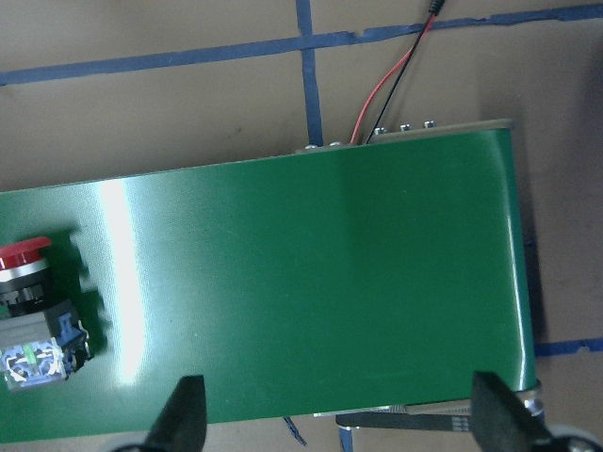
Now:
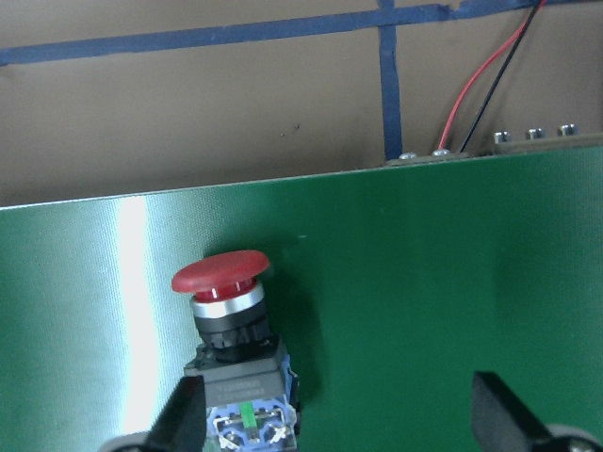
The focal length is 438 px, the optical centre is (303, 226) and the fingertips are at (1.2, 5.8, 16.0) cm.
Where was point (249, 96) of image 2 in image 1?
[200, 106]
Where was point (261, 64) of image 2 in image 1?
[209, 81]
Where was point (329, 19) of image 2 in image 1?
[261, 44]
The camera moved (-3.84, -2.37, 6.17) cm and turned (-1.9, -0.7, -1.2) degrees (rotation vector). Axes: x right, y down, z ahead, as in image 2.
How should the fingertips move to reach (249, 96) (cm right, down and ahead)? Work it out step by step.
Match in image 1: (200, 106)
Lens distortion: small
Corrected for the turn = (200, 106) rotated by (1.9, 0.7, 1.2) degrees = (207, 88)
Disparity in x = 207 − 249 = -42 px
Pixels from centre = 207 − 303 = -96 px
Depth = (focal length × move right − pixels from centre × move ahead) ÷ disparity = (438 × (-3.84) − (-96) × 6.17) ÷ (-42) = (-1681.92 − (-592.32)) ÷ (-42) = -1089.6 ÷ (-42) = 25.9 cm
Right of the camera = (x − centre x) × depth ÷ focal length = (249 − 303) × 25.9 ÷ 438 = -3.2 cm
Down from the camera = (y − centre y) × depth ÷ focal length = (96 − 226) × 25.9 ÷ 438 = -7.7 cm
From the fingertips = (right, down, depth) − fingertips = (-3.2, -7.7, 25.9) − (1.2, 5.8, 16.0) = (-4.4, -13.5, 9.9) cm
Between the fingers? no
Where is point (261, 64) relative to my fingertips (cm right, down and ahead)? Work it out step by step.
Match in image 1: (209, 81)
Lens distortion: small
Corrected for the turn = (209, 81) rotated by (1.9, 0.7, 1.2) degrees = (217, 63)
Disparity in x = 217 − 261 = -44 px
Pixels from centre = 217 − 303 = -86 px
Depth = (focal length × move right − pixels from centre × move ahead) ÷ disparity = (438 × (-3.84) − (-86) × 6.17) ÷ (-44) = (-1681.92 − (-530.62)) ÷ (-44) = -1151.3 ÷ (-44) = 26.2 cm
Right of the camera = (x − centre x) × depth ÷ focal length = (261 − 303) × 26.2 ÷ 438 = -2.5 cm
Down from the camera = (y − centre y) × depth ÷ focal length = (64 − 226) × 26.2 ÷ 438 = -9.7 cm
From the fingertips = (right, down, depth) − fingertips = (-2.5, -9.7, 26.2) − (1.2, 5.8, 16.0) = (-3.7, -15.5, 10.2) cm
Between the fingers? no
